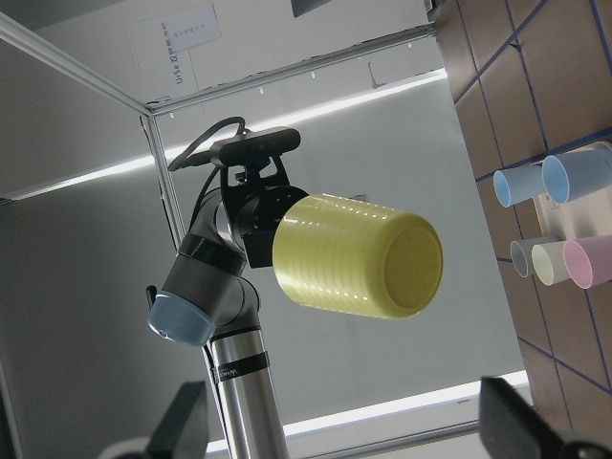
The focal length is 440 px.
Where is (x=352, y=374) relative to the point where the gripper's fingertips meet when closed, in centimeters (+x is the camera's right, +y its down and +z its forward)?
(20.8, 72.7, 219.6)

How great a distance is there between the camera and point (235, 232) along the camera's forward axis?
42.7 centimetres

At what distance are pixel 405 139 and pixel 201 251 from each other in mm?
1983

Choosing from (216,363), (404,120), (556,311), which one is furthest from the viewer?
(404,120)

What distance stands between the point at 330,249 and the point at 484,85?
0.994 metres

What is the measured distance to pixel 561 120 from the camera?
77.4cm

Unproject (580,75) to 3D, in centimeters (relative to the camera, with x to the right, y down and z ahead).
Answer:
(41.8, -23.6, 68.3)

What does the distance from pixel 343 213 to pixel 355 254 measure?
0.030 metres

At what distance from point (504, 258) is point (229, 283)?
0.995 meters

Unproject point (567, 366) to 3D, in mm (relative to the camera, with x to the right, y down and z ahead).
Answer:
(600, 328, 1031)

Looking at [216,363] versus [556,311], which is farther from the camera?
[556,311]

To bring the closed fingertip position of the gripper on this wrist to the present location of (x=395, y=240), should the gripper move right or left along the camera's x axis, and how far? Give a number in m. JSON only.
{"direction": "right", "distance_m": 0.033}

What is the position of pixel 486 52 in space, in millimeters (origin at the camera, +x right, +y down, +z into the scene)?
(400, -400, 1010)

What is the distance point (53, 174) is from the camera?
102.07 inches

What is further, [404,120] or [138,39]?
[138,39]

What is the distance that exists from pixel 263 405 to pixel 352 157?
1885 millimetres

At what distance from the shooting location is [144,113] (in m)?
1.415

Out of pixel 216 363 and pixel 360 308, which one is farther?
pixel 216 363

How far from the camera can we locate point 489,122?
110.9 centimetres

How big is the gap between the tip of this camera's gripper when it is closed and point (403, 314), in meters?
0.092

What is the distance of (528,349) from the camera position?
4.157ft

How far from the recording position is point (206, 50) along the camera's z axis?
2.599m

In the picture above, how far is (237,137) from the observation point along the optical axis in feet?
1.394

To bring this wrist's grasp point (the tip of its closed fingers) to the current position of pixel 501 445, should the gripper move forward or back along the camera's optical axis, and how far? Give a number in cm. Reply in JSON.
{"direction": "back", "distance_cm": 2.9}

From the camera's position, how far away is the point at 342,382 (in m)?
2.362

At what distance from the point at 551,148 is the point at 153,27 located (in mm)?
2514

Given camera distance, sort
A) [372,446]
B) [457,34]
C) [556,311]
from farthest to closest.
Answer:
[372,446], [457,34], [556,311]
